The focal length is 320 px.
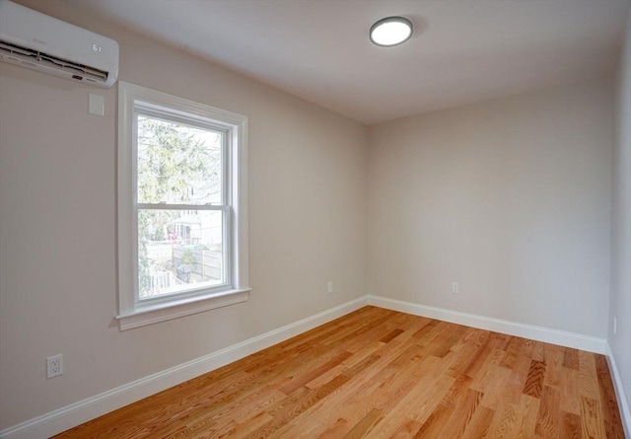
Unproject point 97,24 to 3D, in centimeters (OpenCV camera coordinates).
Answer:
(-138, -124, 200)

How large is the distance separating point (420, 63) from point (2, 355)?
11.2 ft

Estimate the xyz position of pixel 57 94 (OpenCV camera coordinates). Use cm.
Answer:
(-153, -74, 187)

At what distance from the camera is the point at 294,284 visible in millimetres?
3410

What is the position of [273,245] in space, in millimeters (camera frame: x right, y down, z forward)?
(-423, 259, 3178)

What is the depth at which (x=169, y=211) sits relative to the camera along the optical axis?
248 cm

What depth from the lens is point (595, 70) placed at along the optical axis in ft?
8.98

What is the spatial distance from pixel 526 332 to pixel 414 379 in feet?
5.35

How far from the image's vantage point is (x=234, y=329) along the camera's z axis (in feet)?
9.20

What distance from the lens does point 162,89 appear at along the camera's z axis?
232 centimetres

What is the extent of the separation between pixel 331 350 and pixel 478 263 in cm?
196

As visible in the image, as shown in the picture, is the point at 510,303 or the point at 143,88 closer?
the point at 143,88

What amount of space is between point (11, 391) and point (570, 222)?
4.42 metres

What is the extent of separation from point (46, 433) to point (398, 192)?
3.93 metres

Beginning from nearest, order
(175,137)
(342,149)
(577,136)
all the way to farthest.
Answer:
1. (175,137)
2. (577,136)
3. (342,149)

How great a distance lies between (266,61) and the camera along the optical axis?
260 centimetres

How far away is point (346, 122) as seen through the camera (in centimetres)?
412

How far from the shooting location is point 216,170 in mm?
2818

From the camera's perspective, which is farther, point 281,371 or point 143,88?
point 281,371

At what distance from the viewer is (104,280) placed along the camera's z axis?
206 cm

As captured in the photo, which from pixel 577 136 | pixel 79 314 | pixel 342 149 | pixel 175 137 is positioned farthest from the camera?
pixel 342 149

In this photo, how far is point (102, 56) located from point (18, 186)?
0.88 meters
